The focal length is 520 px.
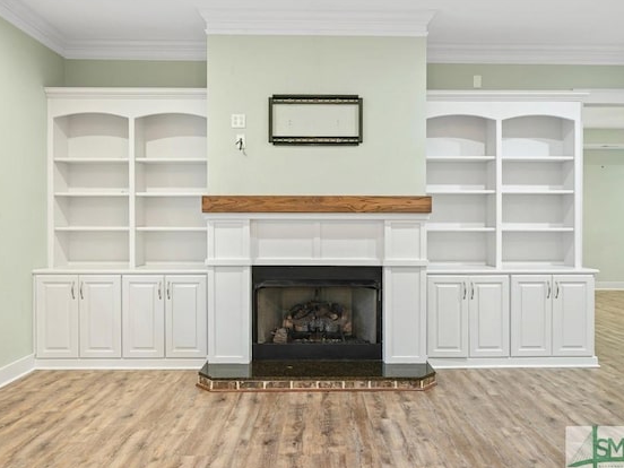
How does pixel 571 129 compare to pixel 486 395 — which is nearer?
pixel 486 395

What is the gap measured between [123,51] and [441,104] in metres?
2.89

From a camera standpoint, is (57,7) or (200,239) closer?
(57,7)

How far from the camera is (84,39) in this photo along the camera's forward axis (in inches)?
183

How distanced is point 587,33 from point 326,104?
2.36m

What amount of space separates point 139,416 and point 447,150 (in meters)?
3.34

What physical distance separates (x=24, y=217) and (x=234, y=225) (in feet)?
5.53

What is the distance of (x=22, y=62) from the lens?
4.17m

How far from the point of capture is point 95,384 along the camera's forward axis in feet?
13.0

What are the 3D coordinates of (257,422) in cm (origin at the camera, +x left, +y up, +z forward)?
(33, -114, 317)

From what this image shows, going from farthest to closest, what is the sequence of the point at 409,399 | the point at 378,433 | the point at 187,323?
the point at 187,323
the point at 409,399
the point at 378,433

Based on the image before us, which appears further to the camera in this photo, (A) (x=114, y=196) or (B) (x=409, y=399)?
(A) (x=114, y=196)

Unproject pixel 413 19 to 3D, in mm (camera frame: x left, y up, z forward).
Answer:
(-796, 1683, 4090)

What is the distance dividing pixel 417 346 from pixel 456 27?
263 cm

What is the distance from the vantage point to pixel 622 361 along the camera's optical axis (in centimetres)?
457

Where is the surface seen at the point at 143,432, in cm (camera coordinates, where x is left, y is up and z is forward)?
(98, -115, 304)

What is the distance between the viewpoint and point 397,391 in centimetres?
374

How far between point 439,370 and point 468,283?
30.1 inches

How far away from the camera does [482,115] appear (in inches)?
177

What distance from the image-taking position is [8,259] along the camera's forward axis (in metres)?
4.00

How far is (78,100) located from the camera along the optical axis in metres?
4.53

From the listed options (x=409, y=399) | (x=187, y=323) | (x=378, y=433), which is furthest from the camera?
(x=187, y=323)

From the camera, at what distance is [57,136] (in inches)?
182
